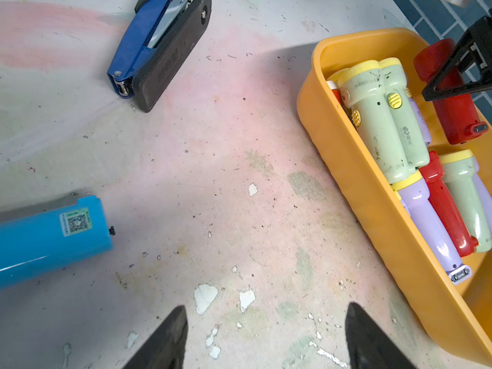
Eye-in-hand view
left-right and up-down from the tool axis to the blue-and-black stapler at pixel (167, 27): 10 cm to the left / 10 cm up
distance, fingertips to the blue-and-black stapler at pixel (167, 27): 26 cm
